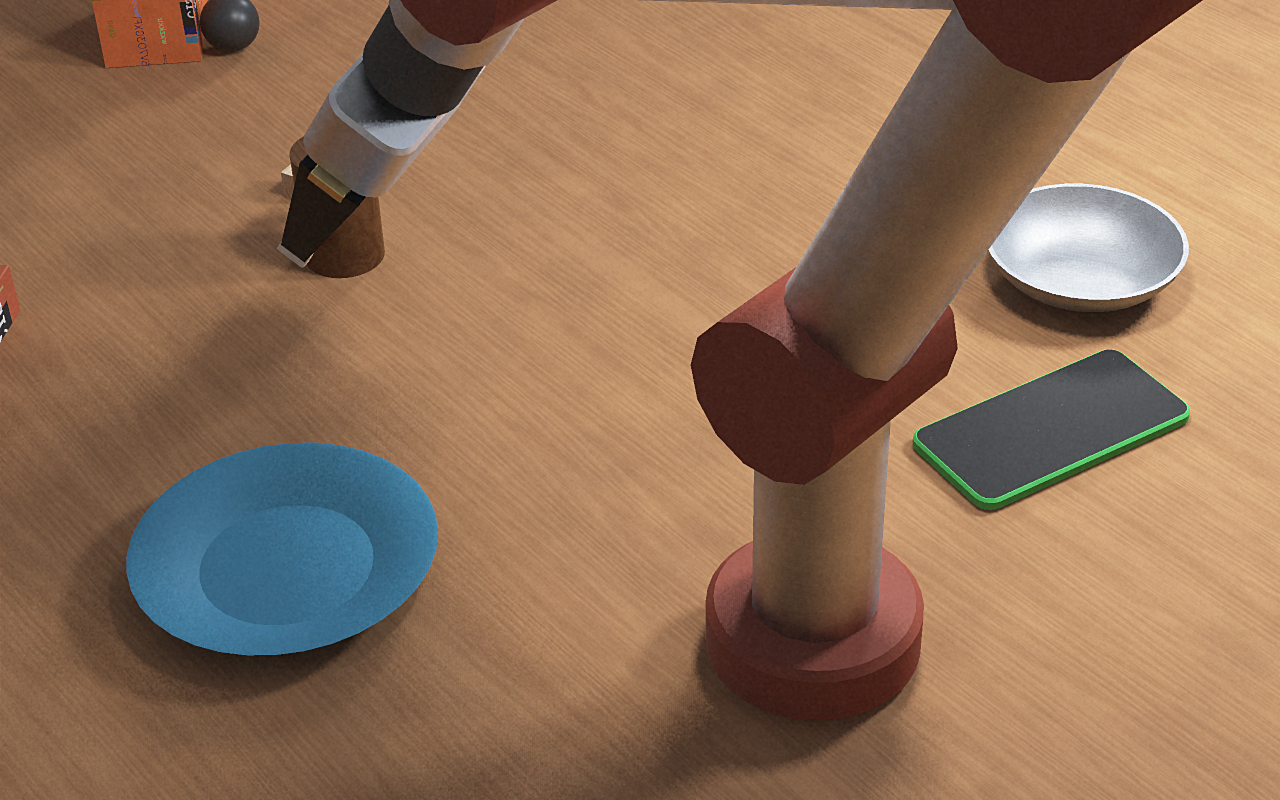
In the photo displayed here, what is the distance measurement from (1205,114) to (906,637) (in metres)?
0.589

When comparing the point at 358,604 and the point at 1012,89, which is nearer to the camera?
the point at 1012,89

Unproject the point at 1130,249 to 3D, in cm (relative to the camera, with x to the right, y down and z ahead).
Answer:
(30.8, -9.4, 136.2)

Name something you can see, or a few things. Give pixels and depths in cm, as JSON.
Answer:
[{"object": "plate", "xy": [282, 548], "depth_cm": 117.2}, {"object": "bowl", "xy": [1090, 248], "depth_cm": 136.9}]

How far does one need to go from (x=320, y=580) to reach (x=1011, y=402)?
15.98 inches

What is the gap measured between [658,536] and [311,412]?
23.0cm

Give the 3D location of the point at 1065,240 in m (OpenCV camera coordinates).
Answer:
(0.269, -0.101, 1.375)

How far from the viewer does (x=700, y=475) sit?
121.6cm

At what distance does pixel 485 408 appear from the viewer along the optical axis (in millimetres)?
1266

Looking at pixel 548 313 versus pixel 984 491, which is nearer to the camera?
pixel 984 491

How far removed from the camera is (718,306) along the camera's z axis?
4.389 ft

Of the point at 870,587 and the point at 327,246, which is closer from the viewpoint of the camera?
the point at 870,587

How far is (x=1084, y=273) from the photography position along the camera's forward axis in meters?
1.349

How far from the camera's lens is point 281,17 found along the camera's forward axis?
5.341 ft

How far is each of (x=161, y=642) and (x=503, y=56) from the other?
0.606 meters

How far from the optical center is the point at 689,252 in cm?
138.3

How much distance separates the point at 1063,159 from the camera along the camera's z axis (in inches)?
57.32

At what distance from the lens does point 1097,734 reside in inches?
41.81
